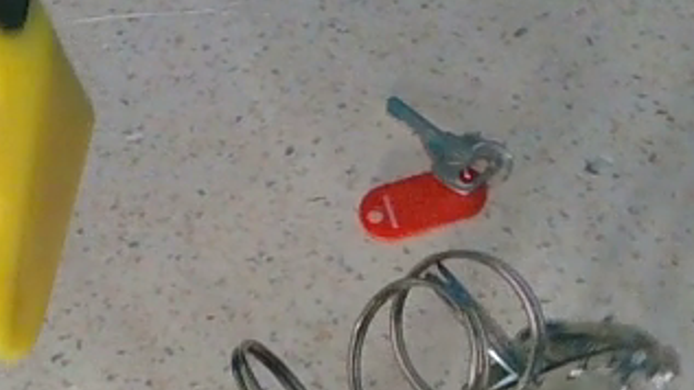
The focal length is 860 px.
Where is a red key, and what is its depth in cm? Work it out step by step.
Location: (410, 207)
Edge pixels: (413, 175), (430, 229)
Apparent span = sqrt((430 - 413)**2 + (229 - 175)**2) = 57 px
Actual span ~ 2.2 cm
Distance from the camera = focal length * actual span / apparent span = 860 * 2.2 / 57 = 33.2 cm
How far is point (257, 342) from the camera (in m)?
0.320
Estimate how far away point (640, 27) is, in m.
0.335
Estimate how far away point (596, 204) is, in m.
0.309
